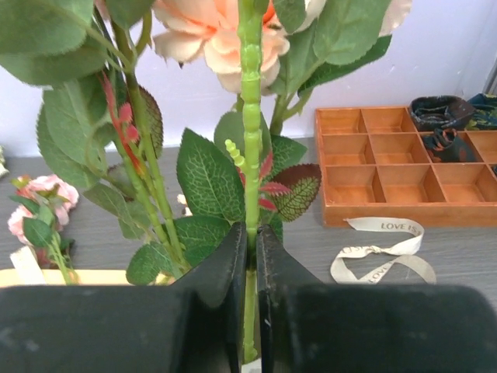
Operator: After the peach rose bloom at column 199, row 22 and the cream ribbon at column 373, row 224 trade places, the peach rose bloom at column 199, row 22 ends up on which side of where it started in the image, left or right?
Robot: right
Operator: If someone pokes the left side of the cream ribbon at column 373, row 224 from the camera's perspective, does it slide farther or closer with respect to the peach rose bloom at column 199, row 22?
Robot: farther
